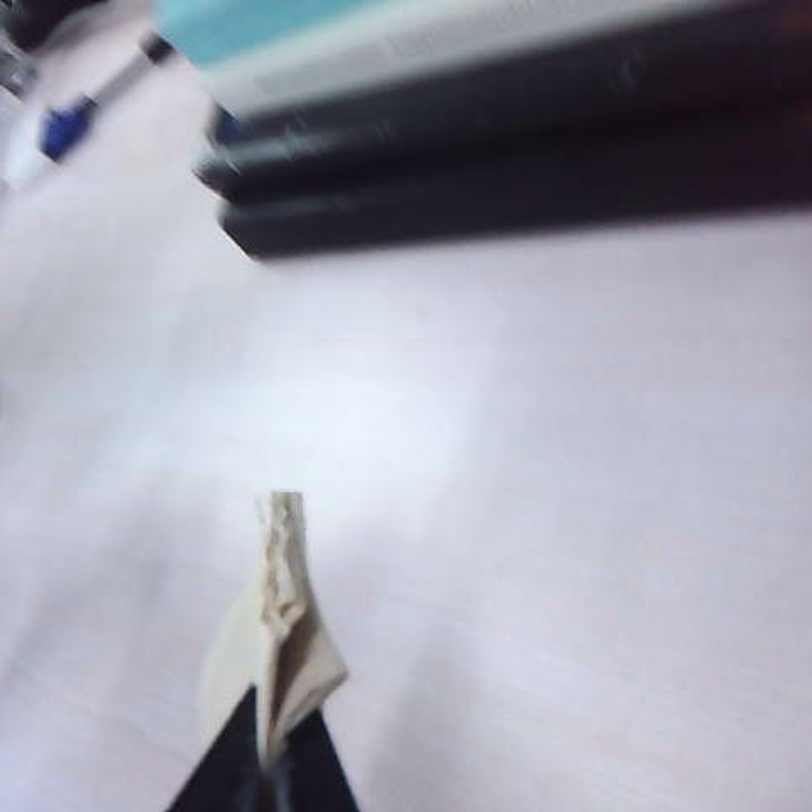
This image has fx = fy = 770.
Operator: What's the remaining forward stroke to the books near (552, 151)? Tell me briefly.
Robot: The approach-axis offset between the TCP and the books near (552, 151) is 17.7 centimetres.
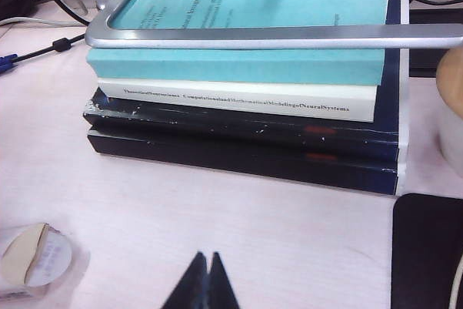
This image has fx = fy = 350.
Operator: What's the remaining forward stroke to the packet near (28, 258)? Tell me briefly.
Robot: The approach-axis offset between the TCP and the packet near (28, 258) is 11.3 centimetres.
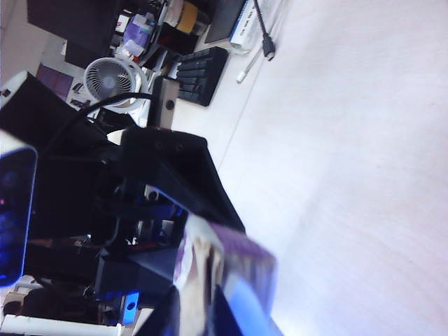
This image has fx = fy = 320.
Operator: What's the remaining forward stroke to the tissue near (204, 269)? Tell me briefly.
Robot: The approach-axis offset between the TCP and the tissue near (204, 269) is 1.2 centimetres.
